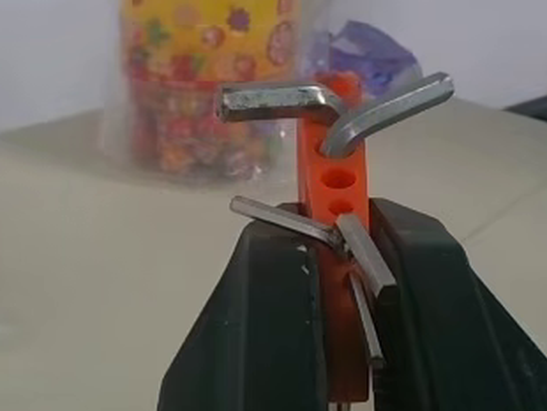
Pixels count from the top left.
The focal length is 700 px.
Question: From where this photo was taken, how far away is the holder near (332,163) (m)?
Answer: 0.088

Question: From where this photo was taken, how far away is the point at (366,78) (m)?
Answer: 0.696

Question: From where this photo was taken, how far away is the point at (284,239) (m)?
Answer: 0.080

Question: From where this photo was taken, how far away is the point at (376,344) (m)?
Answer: 0.073

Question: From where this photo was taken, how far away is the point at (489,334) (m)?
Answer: 0.067

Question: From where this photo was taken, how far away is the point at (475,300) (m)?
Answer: 0.070

